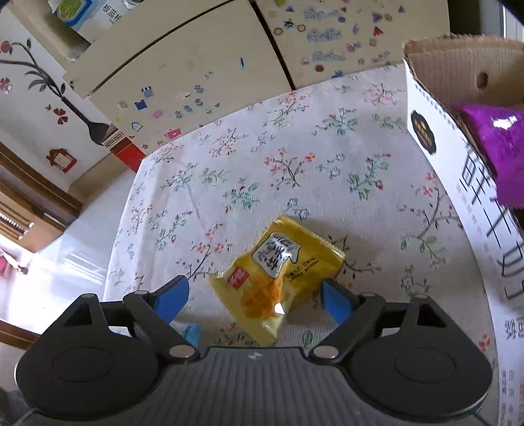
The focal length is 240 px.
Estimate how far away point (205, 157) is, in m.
0.293
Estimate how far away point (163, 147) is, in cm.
36.3
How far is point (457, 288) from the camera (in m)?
0.112
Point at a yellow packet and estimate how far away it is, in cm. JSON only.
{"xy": [290, 262], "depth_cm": 13.3}
